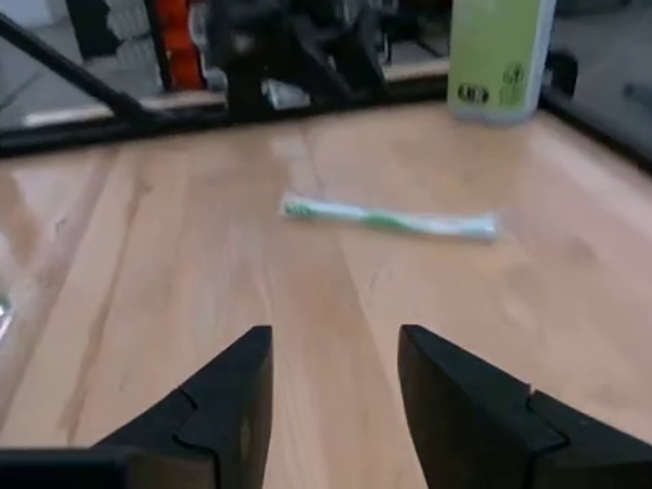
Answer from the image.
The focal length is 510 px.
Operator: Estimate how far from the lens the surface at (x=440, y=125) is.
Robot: 25.2 in
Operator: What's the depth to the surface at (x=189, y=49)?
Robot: 92.2 in
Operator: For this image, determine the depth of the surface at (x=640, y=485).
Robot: 1.8 in
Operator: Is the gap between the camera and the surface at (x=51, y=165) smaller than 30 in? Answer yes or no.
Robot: yes
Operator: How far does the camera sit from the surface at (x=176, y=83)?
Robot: 98.0 in
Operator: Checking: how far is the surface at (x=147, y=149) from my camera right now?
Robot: 25.0 in
